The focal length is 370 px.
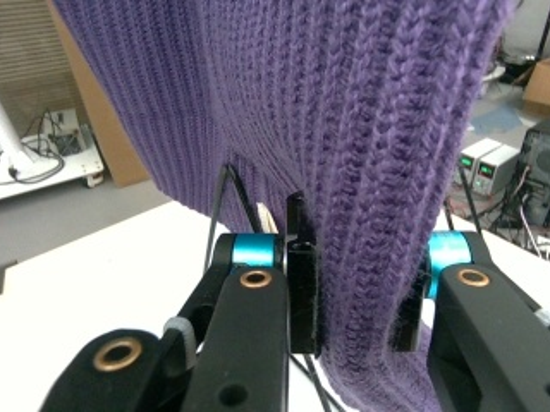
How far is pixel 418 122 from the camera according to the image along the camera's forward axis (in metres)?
0.061

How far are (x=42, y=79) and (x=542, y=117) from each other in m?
2.759

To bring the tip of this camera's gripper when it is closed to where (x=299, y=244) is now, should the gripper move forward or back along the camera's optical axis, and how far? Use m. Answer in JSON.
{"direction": "back", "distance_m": 0.023}

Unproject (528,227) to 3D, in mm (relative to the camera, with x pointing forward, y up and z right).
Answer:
(1273, -78, 912)

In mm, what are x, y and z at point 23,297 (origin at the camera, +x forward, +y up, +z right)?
(376, -89, -241)

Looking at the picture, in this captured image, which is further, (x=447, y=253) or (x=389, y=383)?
(x=389, y=383)

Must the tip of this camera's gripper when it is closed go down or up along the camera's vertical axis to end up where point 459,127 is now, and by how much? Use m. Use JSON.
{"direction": "up", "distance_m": 0.020}

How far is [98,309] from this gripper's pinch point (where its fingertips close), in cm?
30.4

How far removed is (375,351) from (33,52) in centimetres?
234.0

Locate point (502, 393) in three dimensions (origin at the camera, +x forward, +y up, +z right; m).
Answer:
(0.047, -0.025, 0.030)

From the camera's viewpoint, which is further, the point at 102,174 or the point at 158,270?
the point at 102,174

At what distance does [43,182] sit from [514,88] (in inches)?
115.16

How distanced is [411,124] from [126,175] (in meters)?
1.825

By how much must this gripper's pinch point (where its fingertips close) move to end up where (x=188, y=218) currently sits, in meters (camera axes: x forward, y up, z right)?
(0.348, -0.009, -0.121)

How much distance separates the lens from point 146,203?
163.6 cm

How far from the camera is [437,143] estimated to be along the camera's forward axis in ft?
0.204

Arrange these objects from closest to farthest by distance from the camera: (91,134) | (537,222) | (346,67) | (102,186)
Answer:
1. (346,67)
2. (537,222)
3. (102,186)
4. (91,134)

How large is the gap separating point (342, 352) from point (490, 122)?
2.427m

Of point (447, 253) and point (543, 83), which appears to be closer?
point (447, 253)

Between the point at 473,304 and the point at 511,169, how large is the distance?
5.618 feet

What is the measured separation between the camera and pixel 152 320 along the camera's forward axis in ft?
1.063

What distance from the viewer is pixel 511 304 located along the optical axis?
0.061 meters

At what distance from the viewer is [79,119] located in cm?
202.2

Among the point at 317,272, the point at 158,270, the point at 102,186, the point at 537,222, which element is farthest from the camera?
the point at 102,186

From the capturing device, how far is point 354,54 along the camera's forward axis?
61 millimetres

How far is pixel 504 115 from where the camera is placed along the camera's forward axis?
2161 millimetres

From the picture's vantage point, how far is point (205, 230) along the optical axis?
0.437m
